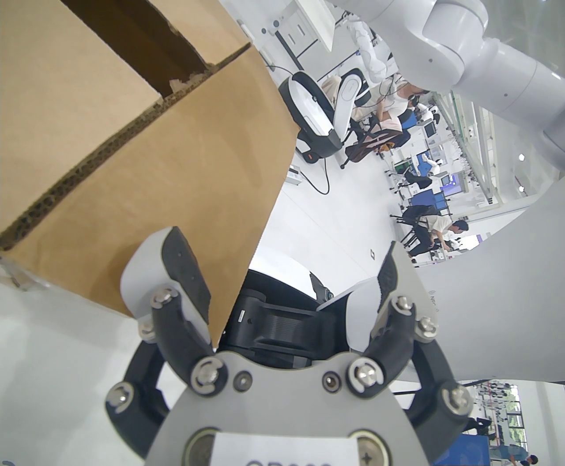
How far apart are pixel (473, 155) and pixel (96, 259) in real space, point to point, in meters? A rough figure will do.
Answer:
5.92 m
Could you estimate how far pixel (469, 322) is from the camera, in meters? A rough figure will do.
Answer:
0.31 m
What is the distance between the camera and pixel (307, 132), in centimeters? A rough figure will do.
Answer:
171 cm
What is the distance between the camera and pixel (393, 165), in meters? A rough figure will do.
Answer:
4.42 m
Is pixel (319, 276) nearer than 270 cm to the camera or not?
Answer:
Yes
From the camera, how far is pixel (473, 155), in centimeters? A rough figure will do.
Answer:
418 cm
